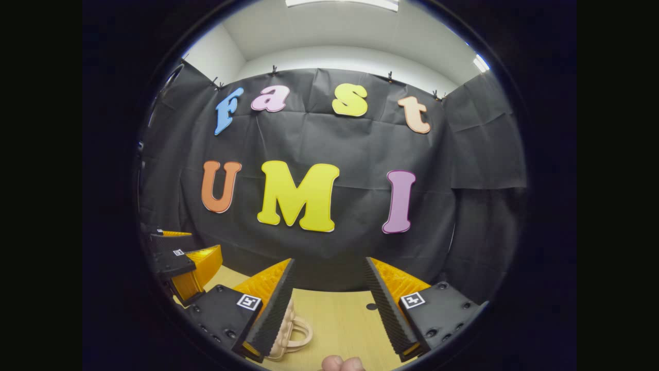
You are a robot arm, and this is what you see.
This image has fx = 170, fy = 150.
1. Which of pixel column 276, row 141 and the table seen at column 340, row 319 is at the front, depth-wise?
table seen at column 340, row 319
